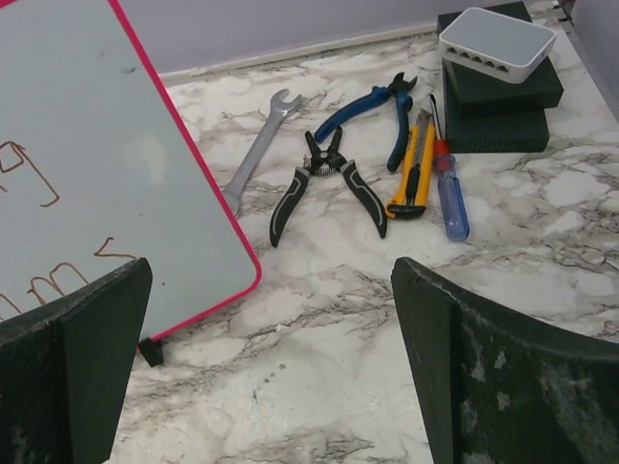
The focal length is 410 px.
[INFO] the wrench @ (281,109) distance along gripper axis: 38.7 cm
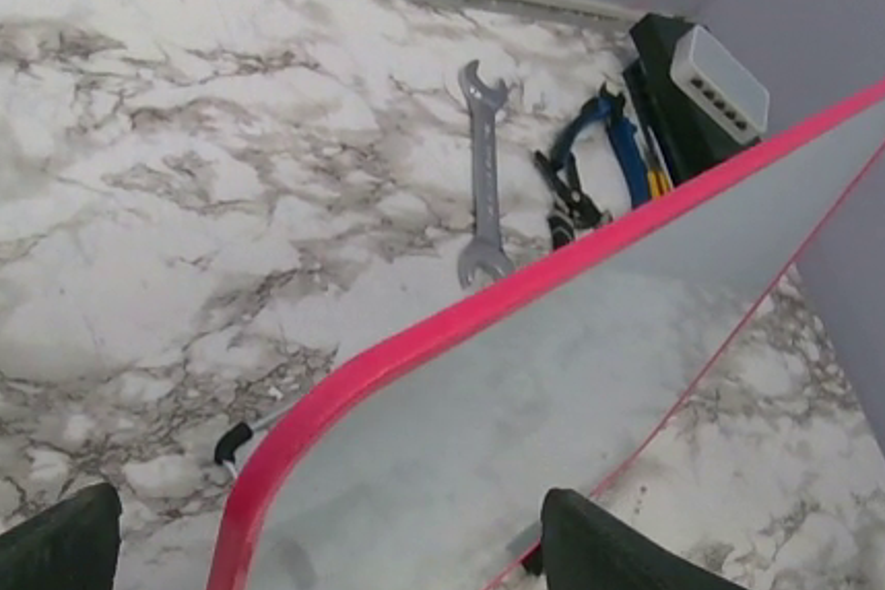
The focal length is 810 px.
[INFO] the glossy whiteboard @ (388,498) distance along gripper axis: 2.1 cm
